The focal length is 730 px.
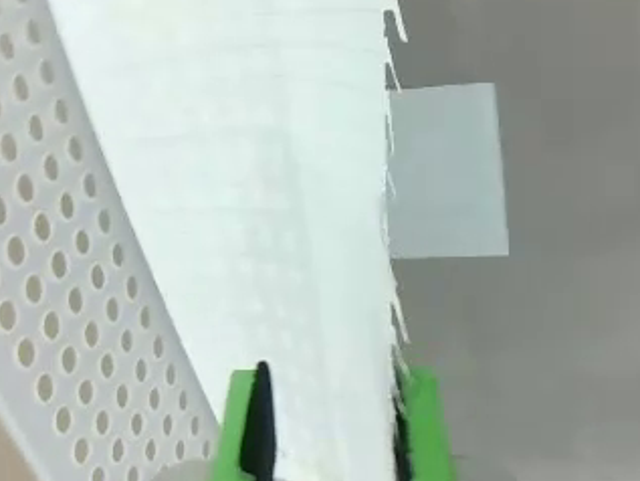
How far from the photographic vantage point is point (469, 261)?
20.1 centimetres

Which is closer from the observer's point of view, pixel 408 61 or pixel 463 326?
pixel 408 61

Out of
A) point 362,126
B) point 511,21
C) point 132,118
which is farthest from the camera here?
point 132,118

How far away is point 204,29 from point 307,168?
47 mm

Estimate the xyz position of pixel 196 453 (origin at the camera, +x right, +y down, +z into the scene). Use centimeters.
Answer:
(-4.4, 7.6, 25.4)

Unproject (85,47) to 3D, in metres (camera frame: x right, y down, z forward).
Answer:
(-0.067, -0.054, 0.198)

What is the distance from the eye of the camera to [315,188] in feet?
0.66

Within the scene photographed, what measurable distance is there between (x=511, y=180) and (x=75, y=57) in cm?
12.7

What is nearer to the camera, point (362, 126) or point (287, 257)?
point (362, 126)

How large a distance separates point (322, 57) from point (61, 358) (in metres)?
0.11

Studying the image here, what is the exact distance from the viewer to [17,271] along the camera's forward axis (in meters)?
0.18

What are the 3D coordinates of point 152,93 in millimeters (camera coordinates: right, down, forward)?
(-47, -41, 200)

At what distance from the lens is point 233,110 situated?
0.644 ft

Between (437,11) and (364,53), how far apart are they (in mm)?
21

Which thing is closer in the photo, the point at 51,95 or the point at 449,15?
the point at 449,15

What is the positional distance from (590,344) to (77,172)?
0.16 meters

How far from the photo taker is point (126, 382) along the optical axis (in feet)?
0.73

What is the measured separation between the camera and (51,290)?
0.20 metres

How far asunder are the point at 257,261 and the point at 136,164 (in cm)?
4.7

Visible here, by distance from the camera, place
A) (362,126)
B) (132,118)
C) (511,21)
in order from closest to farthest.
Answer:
(511,21) < (362,126) < (132,118)

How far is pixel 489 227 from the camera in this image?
7.63 inches

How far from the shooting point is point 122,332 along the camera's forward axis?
222 millimetres

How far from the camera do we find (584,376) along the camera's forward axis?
0.695 feet
